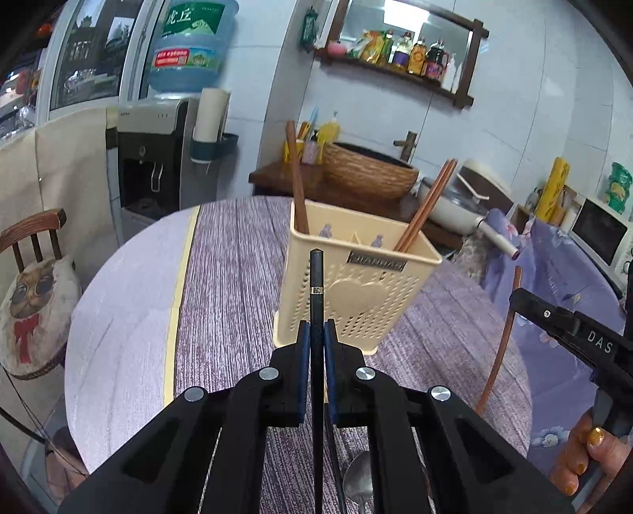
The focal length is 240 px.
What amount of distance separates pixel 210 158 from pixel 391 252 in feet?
2.161

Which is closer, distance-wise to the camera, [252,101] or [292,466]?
[292,466]

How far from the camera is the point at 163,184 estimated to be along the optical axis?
2.057ft

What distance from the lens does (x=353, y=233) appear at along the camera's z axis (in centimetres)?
25.3

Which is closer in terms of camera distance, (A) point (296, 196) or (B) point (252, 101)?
(A) point (296, 196)

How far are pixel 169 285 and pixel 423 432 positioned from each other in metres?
0.337

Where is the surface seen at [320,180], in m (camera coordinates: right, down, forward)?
(0.013, -0.307, 0.846)

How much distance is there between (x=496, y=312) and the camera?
43.7cm

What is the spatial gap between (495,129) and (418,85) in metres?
0.451

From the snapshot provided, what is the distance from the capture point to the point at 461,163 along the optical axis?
3.194 feet

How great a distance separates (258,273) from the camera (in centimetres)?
36.2

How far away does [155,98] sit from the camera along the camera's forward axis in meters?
0.506

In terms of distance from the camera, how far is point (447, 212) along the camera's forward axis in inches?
27.78

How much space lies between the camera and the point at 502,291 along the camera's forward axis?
0.666 meters

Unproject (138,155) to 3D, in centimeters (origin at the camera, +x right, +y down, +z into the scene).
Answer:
(-58.0, -35.7, 57.0)

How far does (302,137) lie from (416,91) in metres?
0.594

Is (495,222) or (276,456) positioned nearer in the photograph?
(276,456)

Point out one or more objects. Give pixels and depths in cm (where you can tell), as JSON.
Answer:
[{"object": "brown chopstick", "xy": [503, 340]}, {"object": "black chopstick", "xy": [317, 285], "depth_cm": 11.4}, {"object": "round table", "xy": [131, 301], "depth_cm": 24.9}, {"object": "cream perforated utensil holder", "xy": [356, 285], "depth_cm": 21.0}, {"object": "cat cushion", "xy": [32, 293]}, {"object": "woven basket", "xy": [368, 174], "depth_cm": 73.0}]
